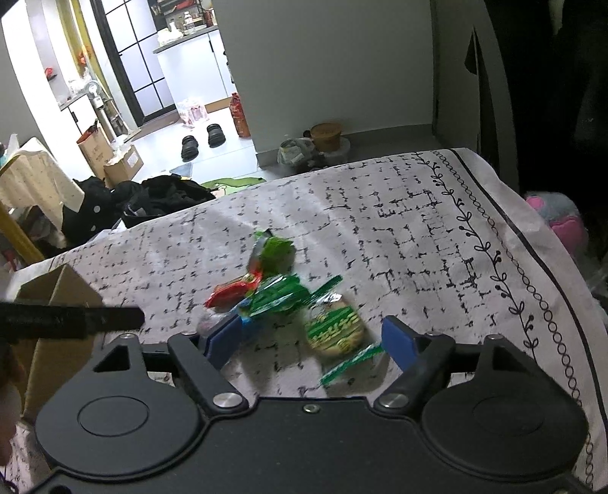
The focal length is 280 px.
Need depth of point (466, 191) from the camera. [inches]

12.3in or so.

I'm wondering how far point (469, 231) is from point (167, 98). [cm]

The distance is about 316.2cm.

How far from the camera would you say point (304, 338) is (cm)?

Depth: 24.9cm.

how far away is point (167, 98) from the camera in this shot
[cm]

240.9cm from the camera.

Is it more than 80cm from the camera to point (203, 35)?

yes

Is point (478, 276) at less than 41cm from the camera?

yes

